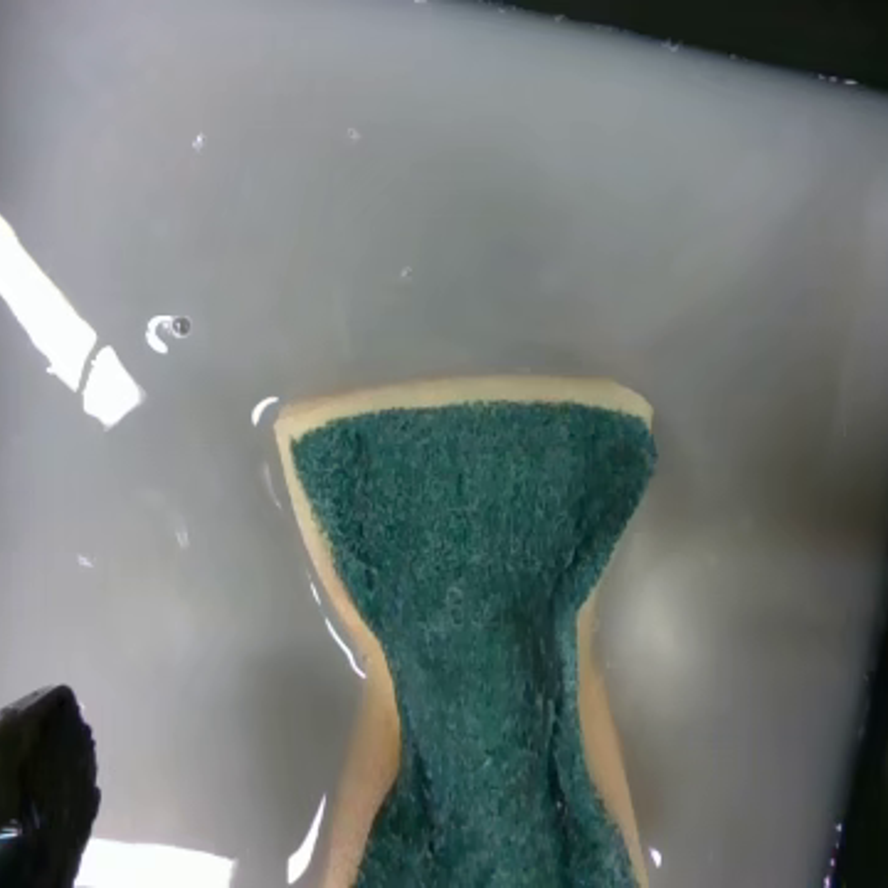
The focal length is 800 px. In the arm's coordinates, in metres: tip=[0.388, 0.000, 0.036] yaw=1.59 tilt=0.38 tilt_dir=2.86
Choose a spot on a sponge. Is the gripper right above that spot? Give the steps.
Sponge: pixel (467, 479)
Spot straight below the gripper: (473, 686)
Error right in the picture ≈ -0.001 m
Error up in the picture ≈ 0.028 m
Picture right, in the arm's axes = (cos(yaw), sin(yaw)) = (cos(1.59), sin(1.59)) = (-0.019, 1.000)
Picture up, in the arm's axes = (-sin(yaw), cos(yaw)) = (-1.000, -0.019)
Move = error right × picture right + error up × picture up = -0.001 × (-0.019, 1.000) + 0.028 × (-1.000, -0.019) = (-0.028, -0.002) m
Target = tip + move = (0.388, 0.000) + (-0.028, -0.002) = (0.360, -0.002) m
Length of the move = √((-0.028)² + (-0.002)²) = 0.028 m
Lined up (within 0.02 m)? 0.028 ≥ 0.02, so no
